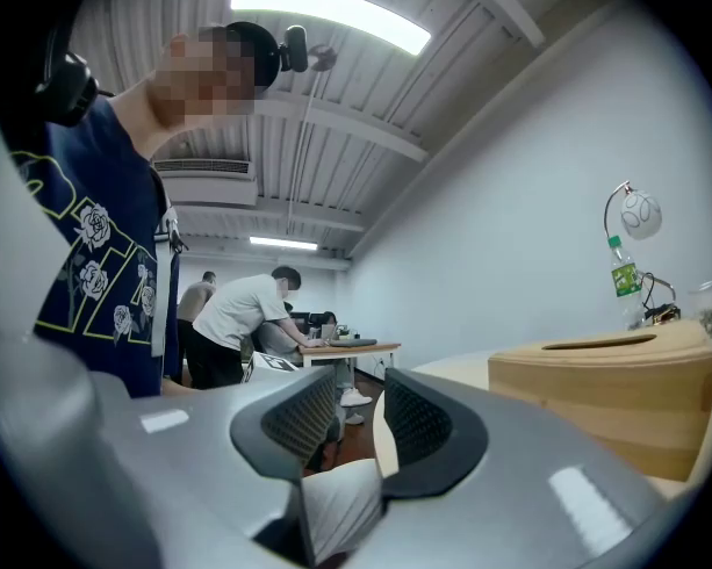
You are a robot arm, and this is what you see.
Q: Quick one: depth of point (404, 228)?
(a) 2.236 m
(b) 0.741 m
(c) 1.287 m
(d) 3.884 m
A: a
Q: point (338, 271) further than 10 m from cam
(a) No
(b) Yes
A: a
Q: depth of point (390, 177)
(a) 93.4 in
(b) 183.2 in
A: a
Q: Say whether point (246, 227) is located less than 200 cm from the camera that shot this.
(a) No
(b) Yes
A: a
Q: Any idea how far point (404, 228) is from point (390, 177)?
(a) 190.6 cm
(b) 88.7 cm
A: b
